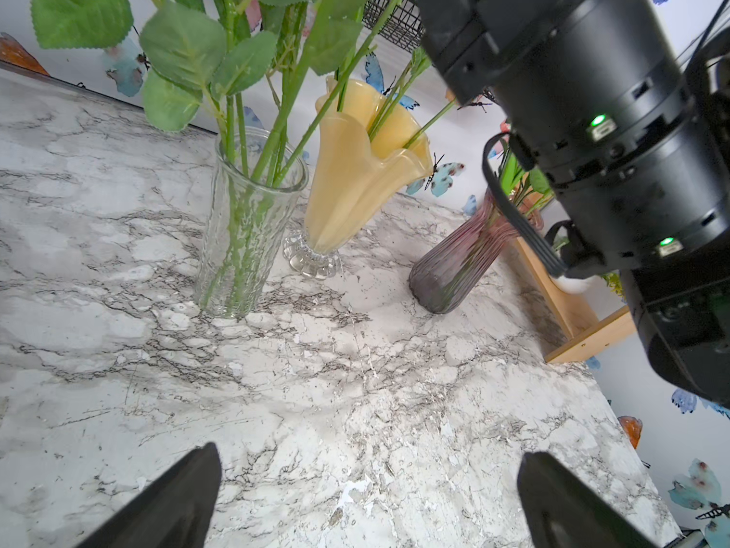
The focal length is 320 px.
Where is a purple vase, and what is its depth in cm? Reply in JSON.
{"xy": [448, 271], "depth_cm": 49.4}
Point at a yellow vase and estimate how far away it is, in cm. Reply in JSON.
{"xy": [362, 169], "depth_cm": 32.5}
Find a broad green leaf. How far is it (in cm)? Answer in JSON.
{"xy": [80, 16], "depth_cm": 16.5}
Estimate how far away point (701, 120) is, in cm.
10.8
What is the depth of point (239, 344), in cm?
37.4
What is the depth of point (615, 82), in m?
0.10
